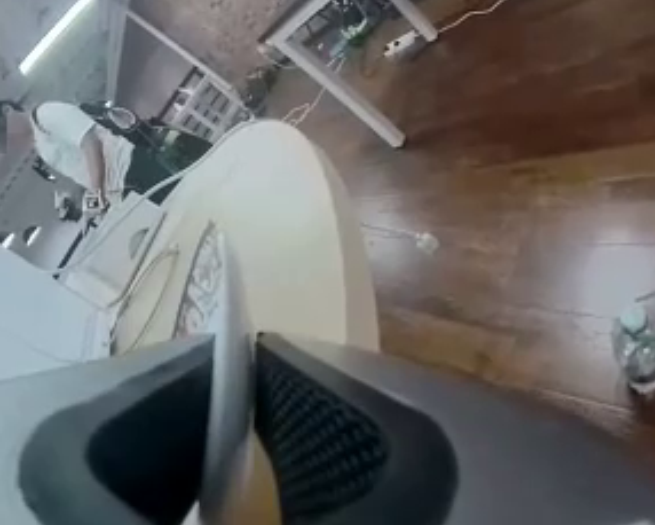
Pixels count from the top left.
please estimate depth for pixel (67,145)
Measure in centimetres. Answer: The camera is 119.5 centimetres from pixel (67,145).
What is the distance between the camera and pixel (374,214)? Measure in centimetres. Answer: Its depth is about 137.7 centimetres.
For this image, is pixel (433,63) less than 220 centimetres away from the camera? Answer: Yes
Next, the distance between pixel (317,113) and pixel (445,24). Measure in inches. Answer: About 40.8 inches.
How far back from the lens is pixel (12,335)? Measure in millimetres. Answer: The camera is 230 millimetres from pixel (12,335).
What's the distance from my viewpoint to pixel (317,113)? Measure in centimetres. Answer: It's about 225.9 centimetres away.
